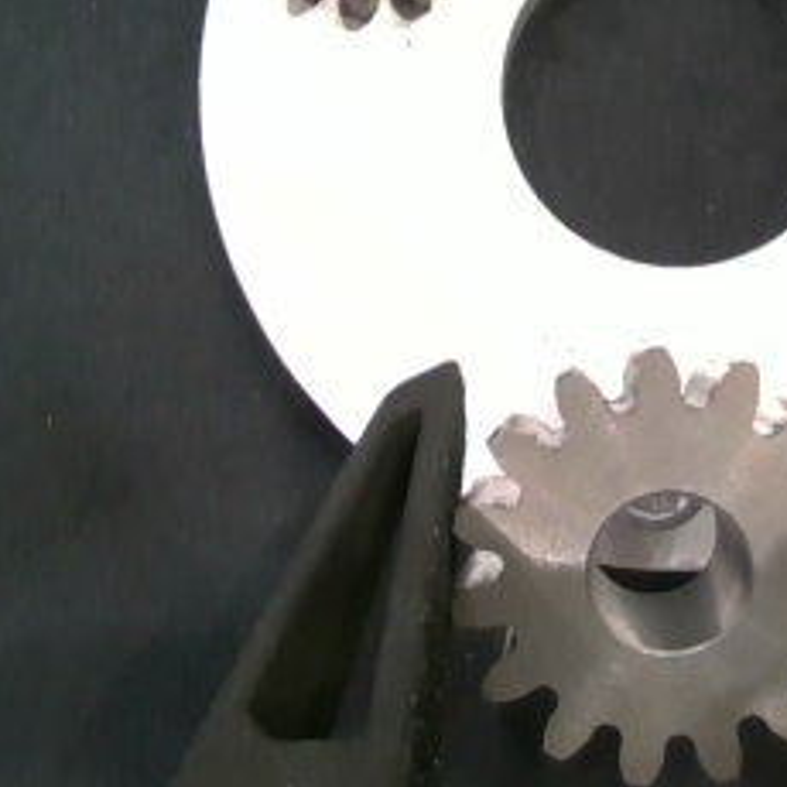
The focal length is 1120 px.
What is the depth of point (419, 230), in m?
0.159
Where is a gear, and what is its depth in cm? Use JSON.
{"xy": [665, 460], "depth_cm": 9.8}
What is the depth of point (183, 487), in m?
0.168
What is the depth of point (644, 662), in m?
0.101
